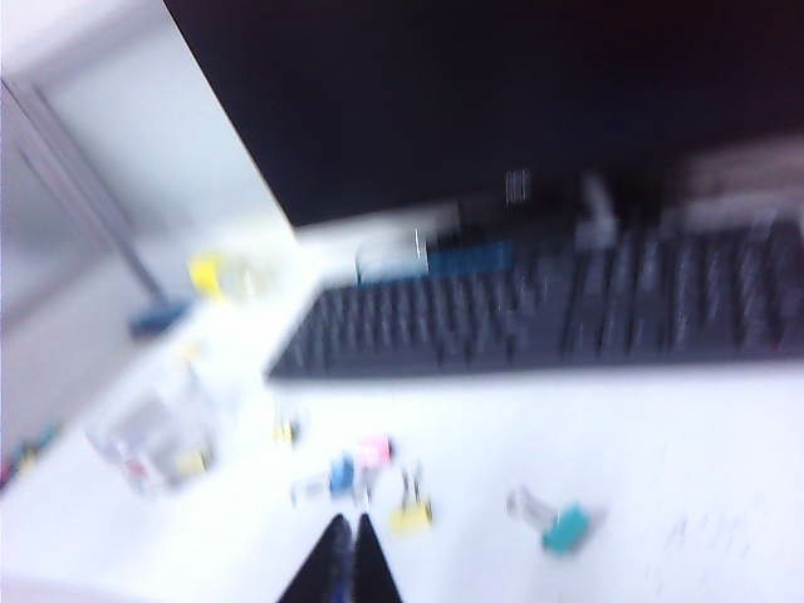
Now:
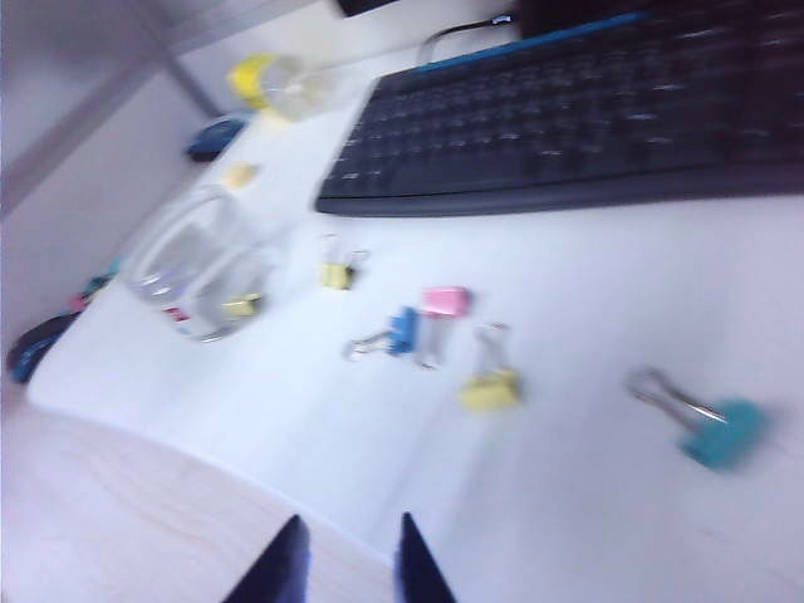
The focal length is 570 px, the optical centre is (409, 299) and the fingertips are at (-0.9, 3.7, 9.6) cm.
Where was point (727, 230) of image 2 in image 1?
[566, 396]
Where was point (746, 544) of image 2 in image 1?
out of view
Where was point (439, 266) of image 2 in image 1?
[369, 424]
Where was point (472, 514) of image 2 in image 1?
out of view
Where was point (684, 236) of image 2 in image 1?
[539, 400]
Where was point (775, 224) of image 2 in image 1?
[594, 392]
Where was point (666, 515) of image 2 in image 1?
[531, 591]
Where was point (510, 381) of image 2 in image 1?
[424, 509]
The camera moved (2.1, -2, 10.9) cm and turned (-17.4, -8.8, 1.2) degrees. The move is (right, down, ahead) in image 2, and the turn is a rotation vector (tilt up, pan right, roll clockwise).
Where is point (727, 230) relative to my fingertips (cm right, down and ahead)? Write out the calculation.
Same point in image 1: (566, 396)
Lens distortion: small
With the camera's turn undone = (566, 396) rotated by (17.4, 8.8, -1.2) degrees = (665, 217)
Shift in x = 665 − 727 = -62 px
Pixels from centre = 665 − 409 = 256 px
Depth = (focal length × move right − pixels from centre × move ahead) / shift = (570 × 2.1 − 256 × 10.9) / (-62) = (1197 − 2790.4) / (-62) = -1593.4 / (-62) = 25.7 cm
Right of the camera = (x − centre x) × depth / focal length = (727 − 409) × 25.7 / 570 = 14.3 cm
Down from the camera = (y − centre y) × depth / focal length = (230 − 299) × 25.7 / 570 = -3.1 cm
Offset = (right, down, depth) − fingertips = (14.3, -3.1, 25.7) − (-0.9, 3.7, 9.6) = (15.2, -6.8, 16.1) cm
Between the fingers? no
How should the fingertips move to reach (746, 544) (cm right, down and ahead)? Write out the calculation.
Same point in image 1: out of view, so can't triangulate
Depth by eye ≈ 18.0 cm
Right of the camera = (x − centre x) × depth / focal length = (746 − 409) × 18.0 / 570 = 10.6 cm
Down from the camera = (y − centre y) × depth / focal length = (544 − 299) × 18.0 / 570 = 7.7 cm
Offset = (right, down, depth) − fingertips = (10.6, 7.7, 18.0) − (-0.9, 3.7, 9.6) = (11.5, 4.0, 8.4) cm
Between the fingers? no
